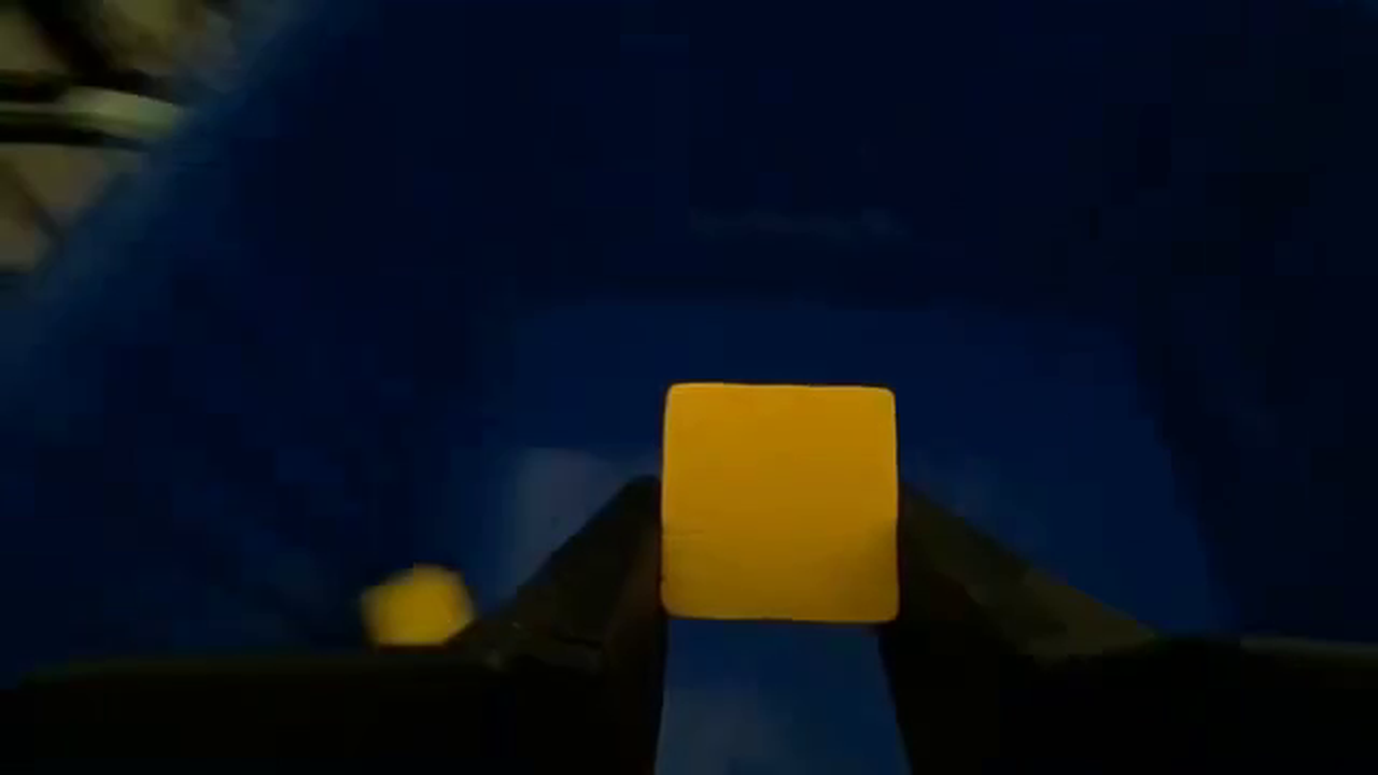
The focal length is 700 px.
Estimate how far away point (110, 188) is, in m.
0.20
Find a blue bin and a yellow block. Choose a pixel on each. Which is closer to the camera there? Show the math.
Blue bin: pixel (519, 212), depth ≈ 39.5 cm
Yellow block: pixel (782, 476), depth ≈ 9.1 cm
Comparison: 9.1 < 39.5
Closer: yellow block
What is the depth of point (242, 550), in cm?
23.9
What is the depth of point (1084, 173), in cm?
35.1
